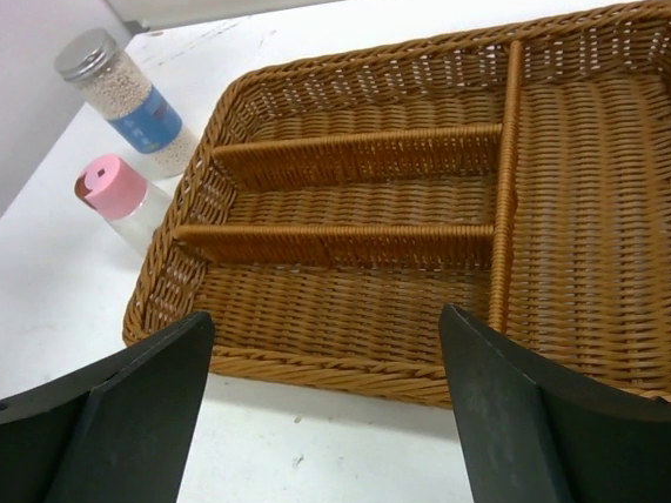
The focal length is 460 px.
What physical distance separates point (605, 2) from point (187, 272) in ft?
1.472

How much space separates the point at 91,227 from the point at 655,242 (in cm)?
54.2

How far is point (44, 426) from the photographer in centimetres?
6.6

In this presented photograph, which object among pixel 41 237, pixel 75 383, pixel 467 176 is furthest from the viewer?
pixel 41 237

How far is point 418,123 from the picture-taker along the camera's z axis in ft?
1.361

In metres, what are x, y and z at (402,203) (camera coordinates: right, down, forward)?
(0.054, -0.038, 0.376)

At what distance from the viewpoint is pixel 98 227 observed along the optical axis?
527mm

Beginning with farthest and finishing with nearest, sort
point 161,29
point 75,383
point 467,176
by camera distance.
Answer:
point 161,29
point 467,176
point 75,383

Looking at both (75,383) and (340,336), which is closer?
(75,383)

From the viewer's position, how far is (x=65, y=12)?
72.7cm

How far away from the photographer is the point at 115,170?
1.231ft

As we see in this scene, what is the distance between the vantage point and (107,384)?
0.283 feet

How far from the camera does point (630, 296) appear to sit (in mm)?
278

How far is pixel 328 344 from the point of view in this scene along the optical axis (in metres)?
0.335

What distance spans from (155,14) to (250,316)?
0.640m

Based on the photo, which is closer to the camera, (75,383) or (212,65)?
(75,383)

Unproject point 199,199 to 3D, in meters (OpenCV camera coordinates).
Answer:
(-0.120, -0.046, 0.410)

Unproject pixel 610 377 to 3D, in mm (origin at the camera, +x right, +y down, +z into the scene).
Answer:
(157, 72, 259)

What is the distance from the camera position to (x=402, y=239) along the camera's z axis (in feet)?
1.012

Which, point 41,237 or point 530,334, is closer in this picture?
point 530,334

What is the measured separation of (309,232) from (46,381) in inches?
12.01

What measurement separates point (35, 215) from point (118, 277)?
212mm

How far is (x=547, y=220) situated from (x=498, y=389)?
0.854 ft
